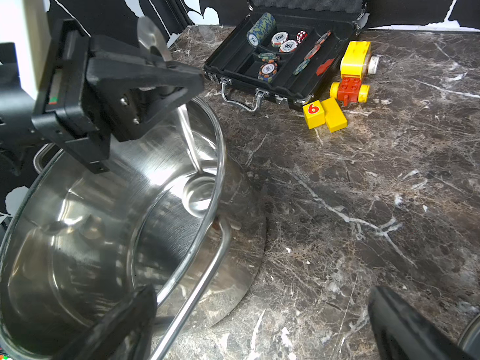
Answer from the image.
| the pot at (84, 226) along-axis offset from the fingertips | 175 mm |
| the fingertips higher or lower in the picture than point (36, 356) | higher |
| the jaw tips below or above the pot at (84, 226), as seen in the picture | below |
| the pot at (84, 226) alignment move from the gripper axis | 244 mm to the left; 114 mm down |
